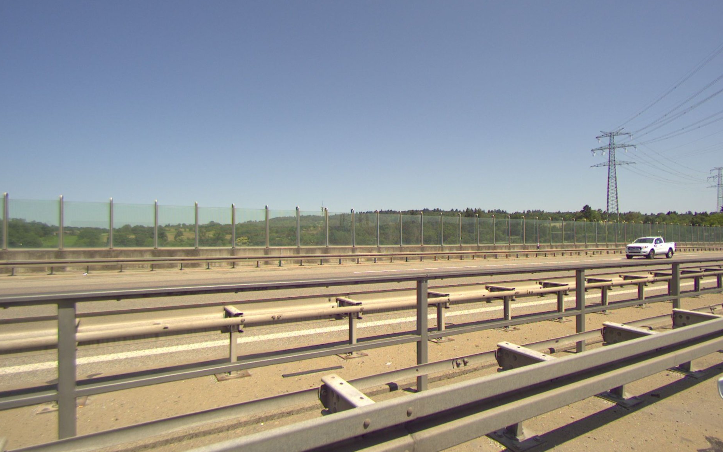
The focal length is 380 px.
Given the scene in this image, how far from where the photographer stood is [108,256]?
18.3 meters

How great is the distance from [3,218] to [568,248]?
4131 centimetres

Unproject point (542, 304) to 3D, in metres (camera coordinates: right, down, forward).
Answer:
(3.90, 1.63, 8.20)

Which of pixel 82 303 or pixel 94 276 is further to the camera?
pixel 94 276

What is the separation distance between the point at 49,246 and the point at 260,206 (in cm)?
1030

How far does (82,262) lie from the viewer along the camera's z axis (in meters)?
18.8

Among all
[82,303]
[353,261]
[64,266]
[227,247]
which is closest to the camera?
[82,303]

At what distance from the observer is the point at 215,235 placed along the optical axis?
2201 centimetres

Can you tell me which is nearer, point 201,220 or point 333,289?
point 333,289

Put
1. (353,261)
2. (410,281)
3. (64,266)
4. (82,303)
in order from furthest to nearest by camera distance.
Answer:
(353,261) > (64,266) > (410,281) > (82,303)

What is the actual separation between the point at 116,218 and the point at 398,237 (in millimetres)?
17659

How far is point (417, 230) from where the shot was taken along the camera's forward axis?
2969cm

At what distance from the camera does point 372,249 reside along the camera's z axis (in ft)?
88.9

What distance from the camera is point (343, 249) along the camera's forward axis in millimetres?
26010

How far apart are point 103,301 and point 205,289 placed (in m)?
2.73

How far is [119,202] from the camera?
1976cm

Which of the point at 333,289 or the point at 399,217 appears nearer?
the point at 333,289

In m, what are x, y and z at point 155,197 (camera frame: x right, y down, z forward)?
(-11.05, -1.46, 20.66)

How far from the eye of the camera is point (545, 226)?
3740 cm

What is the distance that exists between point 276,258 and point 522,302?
57.1 ft

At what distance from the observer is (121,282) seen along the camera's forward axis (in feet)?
45.8

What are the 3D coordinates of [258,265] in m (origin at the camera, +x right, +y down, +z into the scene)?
(-5.78, 2.12, 21.60)

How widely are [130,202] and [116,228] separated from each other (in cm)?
148
